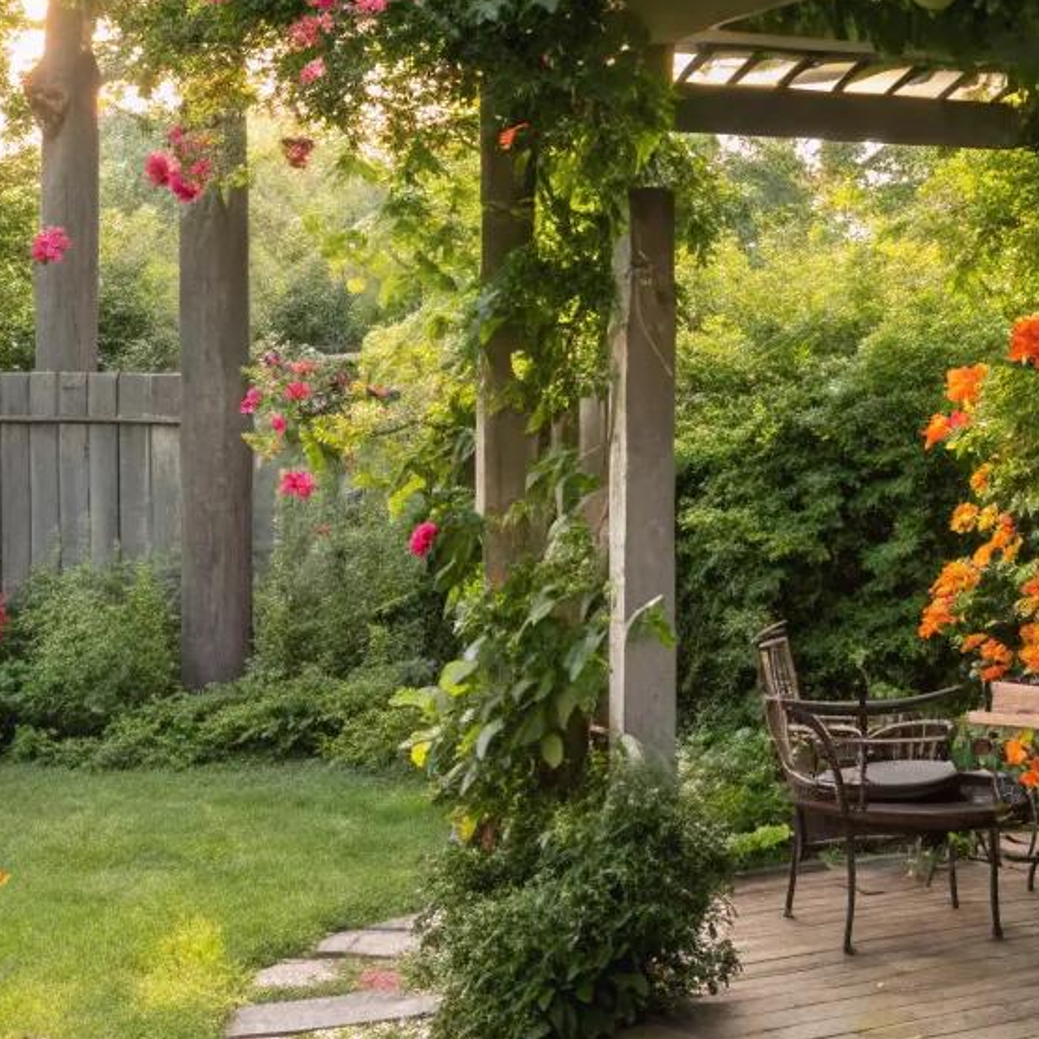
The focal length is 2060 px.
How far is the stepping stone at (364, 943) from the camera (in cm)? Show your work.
Endpoints: (315, 949), (415, 940)
True size: about 28.2 cm
Apparent size = sqrt((415 - 315)^2 + (949 - 940)^2) = 100 px
Distance from the camera = focal length * true size / apparent size = 2060 * 28.2 / 100 = 580.9 cm
